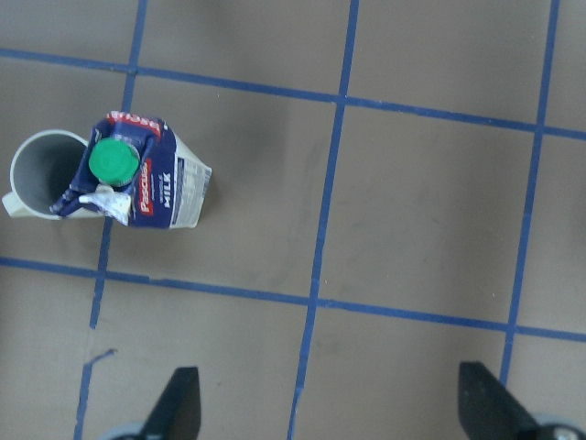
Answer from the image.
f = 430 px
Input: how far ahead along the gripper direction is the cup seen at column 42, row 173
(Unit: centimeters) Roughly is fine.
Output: Approx. 27 centimeters.
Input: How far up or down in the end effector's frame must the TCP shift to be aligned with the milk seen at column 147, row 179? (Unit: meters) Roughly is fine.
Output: The gripper should go 0.07 meters up.
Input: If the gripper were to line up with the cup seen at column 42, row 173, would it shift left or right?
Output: Looks like left.
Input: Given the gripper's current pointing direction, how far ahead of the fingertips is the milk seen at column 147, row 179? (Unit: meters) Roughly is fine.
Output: 0.17 meters more.
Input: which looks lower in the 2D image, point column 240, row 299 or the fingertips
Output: The fingertips are lower in the 2D image.
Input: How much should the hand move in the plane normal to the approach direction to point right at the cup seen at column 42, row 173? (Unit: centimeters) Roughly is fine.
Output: It's 26 centimeters to the left and 7 centimeters up in the gripper's frame.
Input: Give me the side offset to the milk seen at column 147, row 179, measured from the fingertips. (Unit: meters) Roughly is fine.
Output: 0.12 meters to the left.
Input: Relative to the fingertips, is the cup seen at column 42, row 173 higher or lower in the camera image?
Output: In the camera image, the cup seen at column 42, row 173 appears higher than the fingertips.
